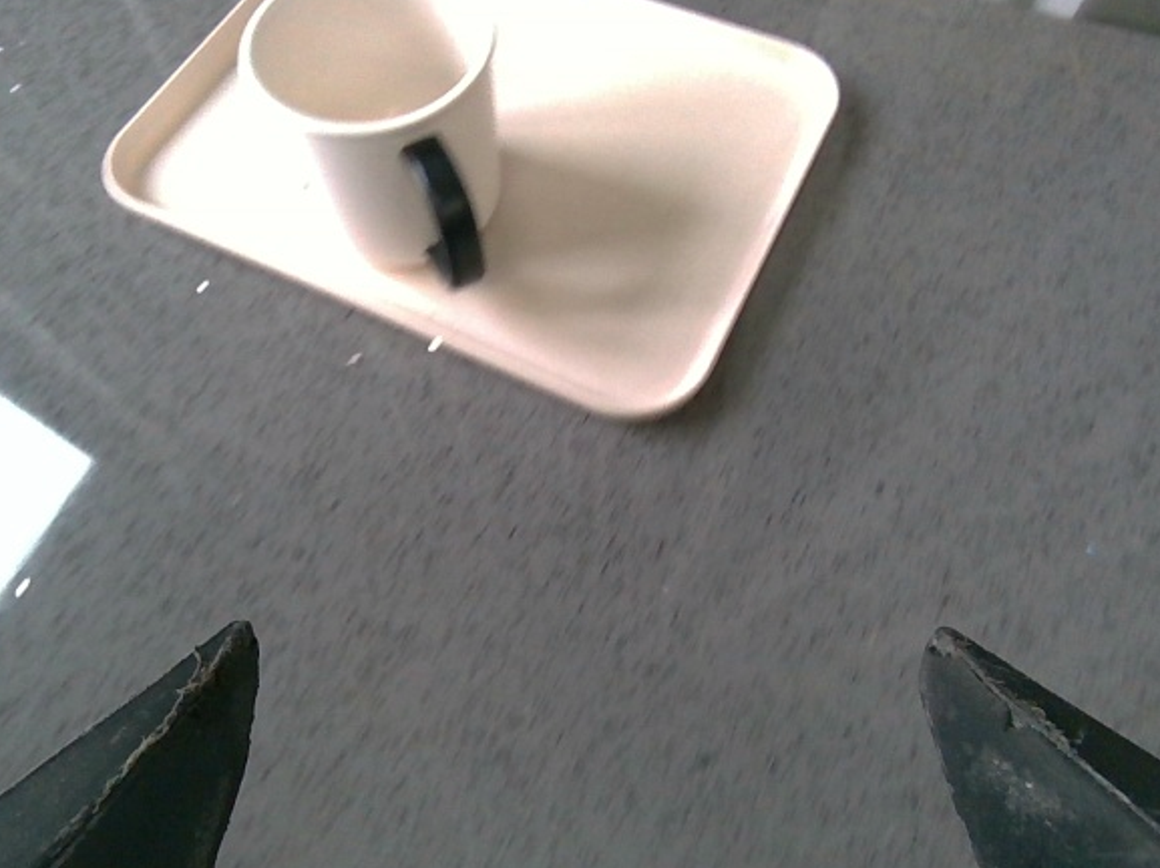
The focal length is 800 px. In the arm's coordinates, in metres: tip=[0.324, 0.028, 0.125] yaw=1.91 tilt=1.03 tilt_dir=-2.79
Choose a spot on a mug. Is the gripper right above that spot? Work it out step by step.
Mug: pixel (370, 67)
Going straight down, the gripper lands at: (554, 809)
Error right in the image ~ -0.076 m
Error up in the image ~ 0.272 m
Image right, in the arm's axes = (cos(yaw), sin(yaw)) = (cos(1.91), sin(1.91)) = (-0.333, 0.943)
Image up, in the arm's axes = (-sin(yaw), cos(yaw)) = (-0.943, -0.333)
Move = error right * image right + error up * image up = -0.076 * (-0.333, 0.943) + 0.272 * (-0.943, -0.333) = (-0.231, -0.162) m
New position = tip + move = (0.324, 0.028) + (-0.231, -0.162) = (0.093, -0.134) m
Length of the move = sqrt((-0.231)**2 + (-0.162)**2) = 0.282 m
Lined up (within 0.02 m)? 0.282 >= 0.02, so no
